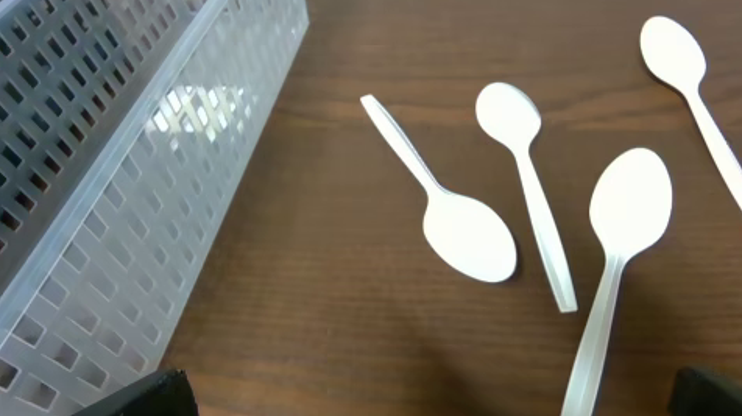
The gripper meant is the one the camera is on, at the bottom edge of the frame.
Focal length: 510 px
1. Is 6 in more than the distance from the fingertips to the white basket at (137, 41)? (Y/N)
N
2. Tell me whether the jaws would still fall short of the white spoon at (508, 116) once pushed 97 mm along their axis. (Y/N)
Y
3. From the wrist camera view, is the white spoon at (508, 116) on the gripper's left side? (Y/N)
N
